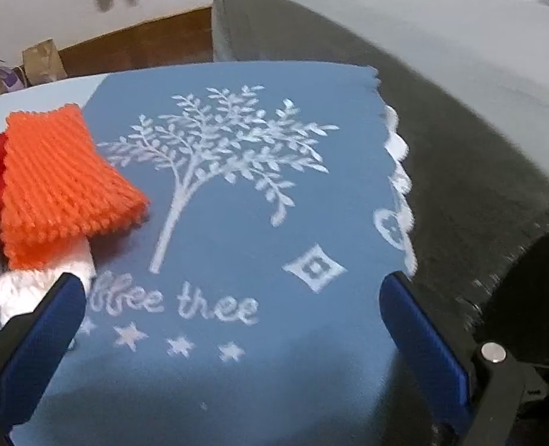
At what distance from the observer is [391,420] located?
143mm

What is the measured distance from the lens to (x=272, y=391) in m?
0.159

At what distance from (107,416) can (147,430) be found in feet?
0.075

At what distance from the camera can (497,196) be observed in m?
0.421

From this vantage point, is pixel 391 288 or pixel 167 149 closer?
pixel 391 288

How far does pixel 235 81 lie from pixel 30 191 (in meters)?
0.256

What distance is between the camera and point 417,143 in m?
0.563

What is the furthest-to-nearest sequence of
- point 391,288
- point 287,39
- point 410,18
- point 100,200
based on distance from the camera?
point 287,39, point 410,18, point 100,200, point 391,288

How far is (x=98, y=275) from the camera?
0.209 m

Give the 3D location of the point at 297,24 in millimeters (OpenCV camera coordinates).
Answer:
(71, -508, 837)

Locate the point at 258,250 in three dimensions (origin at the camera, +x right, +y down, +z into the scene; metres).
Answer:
(-0.010, 0.016, 0.216)

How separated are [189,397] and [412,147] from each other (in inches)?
21.42

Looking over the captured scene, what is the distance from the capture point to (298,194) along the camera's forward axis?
0.800 feet

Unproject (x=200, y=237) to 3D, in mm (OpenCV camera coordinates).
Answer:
(-46, 9, 226)

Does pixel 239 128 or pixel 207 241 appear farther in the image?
pixel 239 128

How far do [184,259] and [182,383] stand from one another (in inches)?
3.07

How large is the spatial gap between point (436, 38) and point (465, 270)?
0.392m

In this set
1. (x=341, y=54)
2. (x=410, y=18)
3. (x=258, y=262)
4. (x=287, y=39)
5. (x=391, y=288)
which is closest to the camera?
(x=391, y=288)

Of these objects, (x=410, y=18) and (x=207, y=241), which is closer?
(x=207, y=241)

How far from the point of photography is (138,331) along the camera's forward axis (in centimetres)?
18.3

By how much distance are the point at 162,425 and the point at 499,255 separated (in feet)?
0.629

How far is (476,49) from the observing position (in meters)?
0.486

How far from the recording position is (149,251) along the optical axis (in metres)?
0.220
